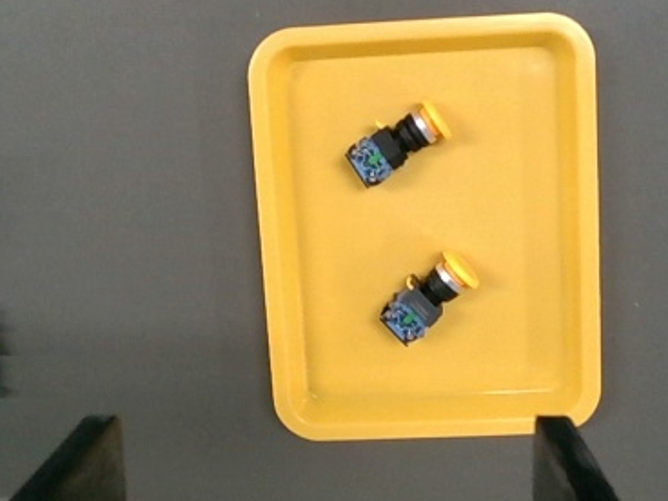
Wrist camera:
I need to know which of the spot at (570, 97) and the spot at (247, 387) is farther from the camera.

Looks like the spot at (247, 387).

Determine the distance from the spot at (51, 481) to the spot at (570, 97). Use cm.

The distance is about 49.7 cm.

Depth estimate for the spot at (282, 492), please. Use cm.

Maybe 64.2 cm.

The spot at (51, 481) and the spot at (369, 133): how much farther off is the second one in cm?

43.8 cm farther.

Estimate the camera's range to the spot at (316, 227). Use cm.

It's about 58.7 cm away.

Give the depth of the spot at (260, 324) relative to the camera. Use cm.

It's roughly 61.2 cm from the lens.

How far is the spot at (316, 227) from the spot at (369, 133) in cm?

Estimated: 9.0 cm.

